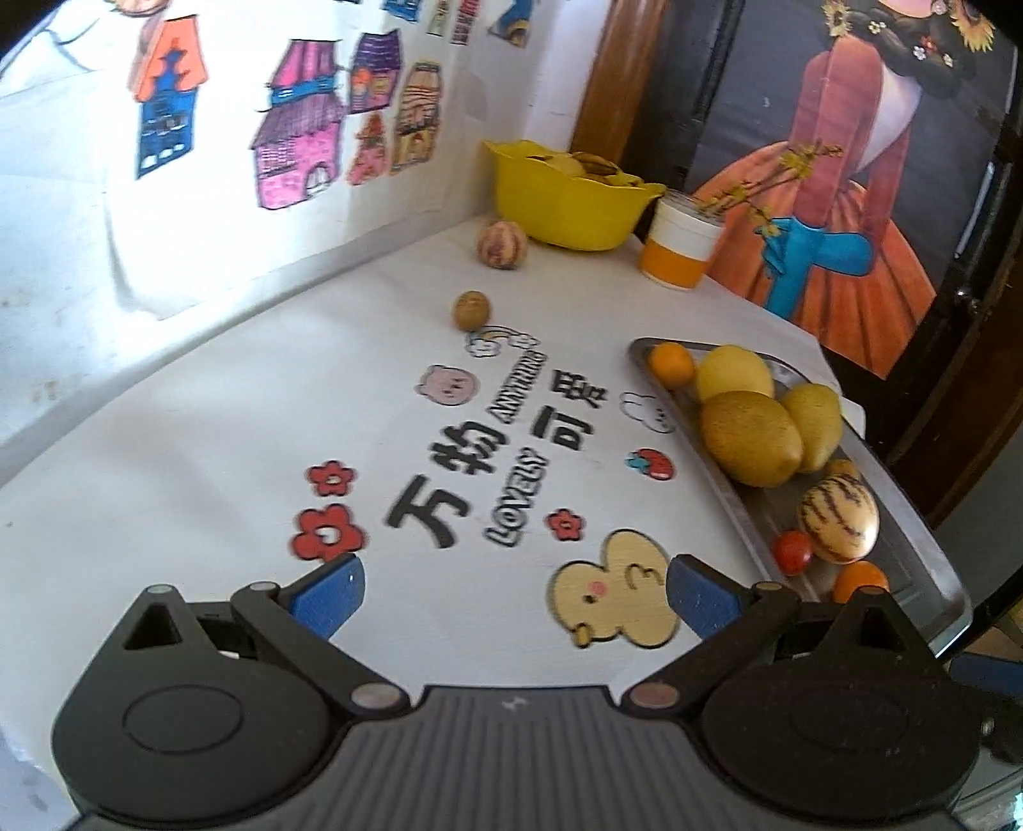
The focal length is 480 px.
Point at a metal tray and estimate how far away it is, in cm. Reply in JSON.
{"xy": [900, 560], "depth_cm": 24.4}
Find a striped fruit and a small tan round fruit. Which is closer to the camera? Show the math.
Striped fruit: pixel (839, 518), depth: about 20.8 cm
Small tan round fruit: pixel (470, 312), depth: about 31.3 cm
Comparison: 20.8 < 31.3
Closer: striped fruit
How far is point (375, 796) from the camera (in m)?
0.04
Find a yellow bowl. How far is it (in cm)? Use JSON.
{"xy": [570, 211], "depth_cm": 45.3}
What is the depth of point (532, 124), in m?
0.56
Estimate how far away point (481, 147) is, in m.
0.47
